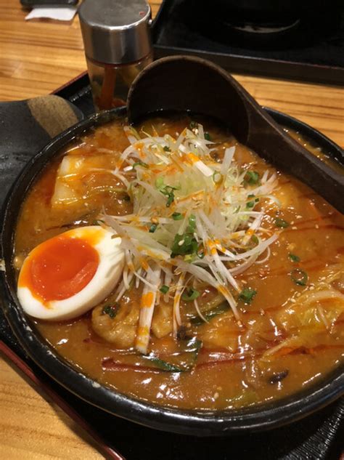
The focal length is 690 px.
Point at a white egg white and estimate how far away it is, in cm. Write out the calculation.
Position in the image: (91, 289)
Edges: (40, 318), (120, 243)
Apparent span = sqrt((120 - 40)^2 + (318 - 243)^2) = 110 px
True span ≈ 4.9 cm
Distance from the camera = focal length * true span / apparent span = 690 * 4.9 / 110 = 30.7 cm
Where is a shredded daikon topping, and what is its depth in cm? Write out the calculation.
Position in the image: (186, 219)
Edges: (175, 333), (197, 126)
Apparent span = sqrt((197 - 175)^2 + (333 - 126)^2) = 208 px
True span ≈ 9.9 cm
Distance from the camera = focal length * true span / apparent span = 690 * 9.9 / 208 = 32.8 cm
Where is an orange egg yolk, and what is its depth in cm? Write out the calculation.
Position in the image: (59, 268)
Edges: (19, 285), (96, 251)
Apparent span = sqrt((96 - 19)^2 + (285 - 251)^2) = 84 px
True span ≈ 3.9 cm
Distance from the camera = focal length * true span / apparent span = 690 * 3.9 / 84 = 32.0 cm
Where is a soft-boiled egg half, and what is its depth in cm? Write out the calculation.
Position in the image: (70, 273)
Edges: (21, 304), (120, 240)
Apparent span = sqrt((120 - 21)^2 + (304 - 240)^2) = 118 px
True span ≈ 5.3 cm
Distance from the camera = focal length * true span / apparent span = 690 * 5.3 / 118 = 31.0 cm
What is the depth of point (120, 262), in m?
0.320
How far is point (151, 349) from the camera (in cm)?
30.4
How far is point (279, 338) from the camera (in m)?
0.307
